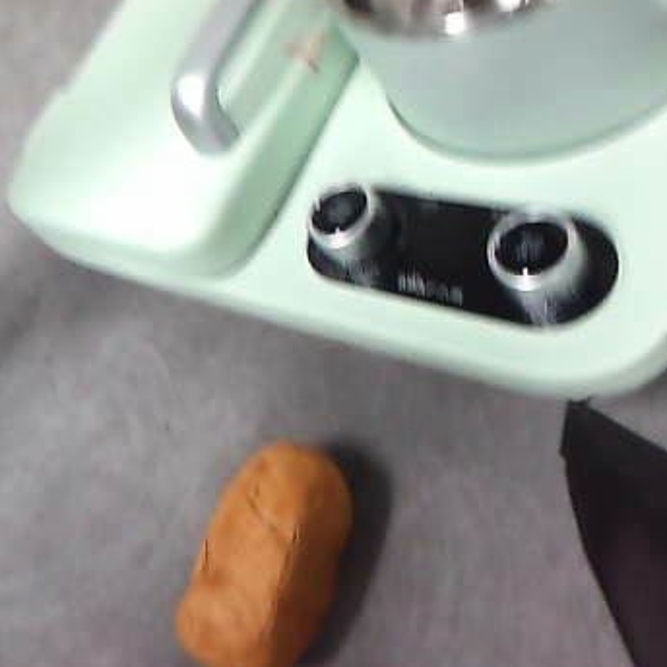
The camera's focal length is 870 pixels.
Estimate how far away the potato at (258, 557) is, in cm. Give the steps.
Real size ≈ 5.5 cm
Opposite edges: (204, 538), (333, 585)
Size in the image = √((333 − 204)² + (585 − 538)²) = 137 px
Depth = focal length × real size / size in the image = 870 × 5.5 / 137 = 34.9 cm
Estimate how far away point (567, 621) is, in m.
0.315
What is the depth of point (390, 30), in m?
0.321
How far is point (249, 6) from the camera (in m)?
0.401
